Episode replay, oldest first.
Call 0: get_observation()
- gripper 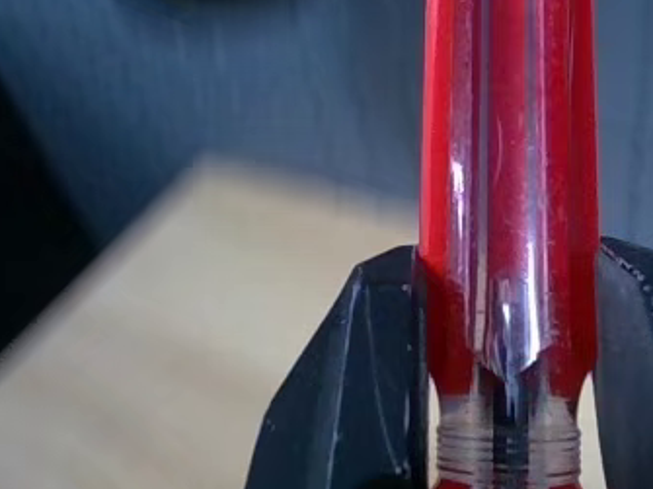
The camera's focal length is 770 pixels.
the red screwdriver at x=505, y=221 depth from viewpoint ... 95 mm
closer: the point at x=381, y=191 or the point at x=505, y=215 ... the point at x=505, y=215
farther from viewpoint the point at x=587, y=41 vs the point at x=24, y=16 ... the point at x=24, y=16
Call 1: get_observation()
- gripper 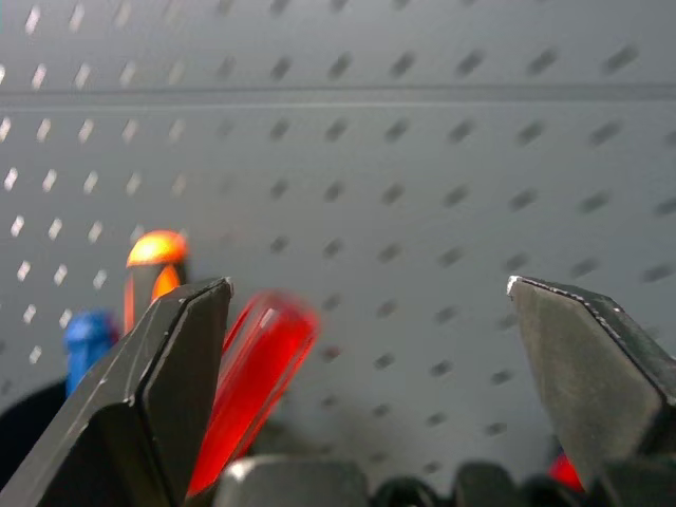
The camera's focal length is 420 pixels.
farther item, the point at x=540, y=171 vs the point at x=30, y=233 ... the point at x=30, y=233
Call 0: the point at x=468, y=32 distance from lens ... 104 mm
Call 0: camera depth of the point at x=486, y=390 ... 88 mm
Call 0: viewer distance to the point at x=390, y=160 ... 374 mm
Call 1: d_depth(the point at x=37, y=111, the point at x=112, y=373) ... 129 mm
